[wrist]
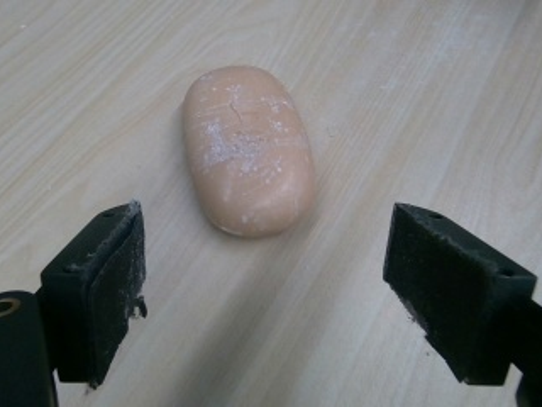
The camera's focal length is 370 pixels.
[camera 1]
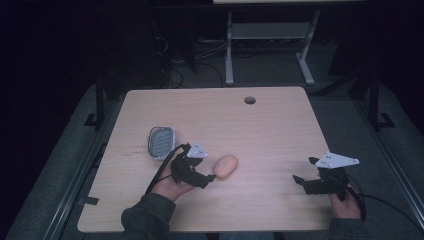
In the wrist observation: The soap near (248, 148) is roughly 5.6 centimetres across.
